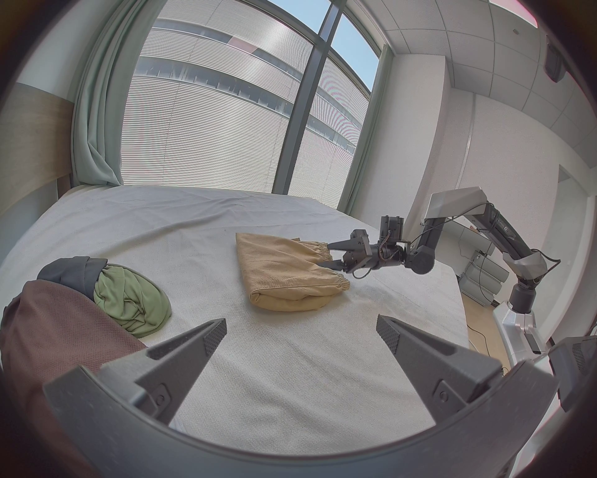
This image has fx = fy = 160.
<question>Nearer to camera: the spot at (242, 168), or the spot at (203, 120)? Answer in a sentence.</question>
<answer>Depth-wise, of the spot at (242, 168) and the spot at (203, 120), the nearer is the spot at (203, 120).</answer>
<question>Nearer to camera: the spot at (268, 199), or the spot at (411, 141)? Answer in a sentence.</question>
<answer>Depth-wise, of the spot at (268, 199) and the spot at (411, 141), the nearer is the spot at (268, 199).</answer>
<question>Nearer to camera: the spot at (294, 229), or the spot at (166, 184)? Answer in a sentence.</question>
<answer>Depth-wise, of the spot at (294, 229) and the spot at (166, 184), the nearer is the spot at (294, 229).</answer>
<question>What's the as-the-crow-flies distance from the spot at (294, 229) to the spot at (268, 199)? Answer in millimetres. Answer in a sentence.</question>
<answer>Measured point to point, the spot at (294, 229) and the spot at (268, 199) are 514 mm apart.</answer>
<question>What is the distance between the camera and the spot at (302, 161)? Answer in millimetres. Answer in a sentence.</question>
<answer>In this image, the depth of the spot at (302, 161) is roughly 1474 mm.</answer>
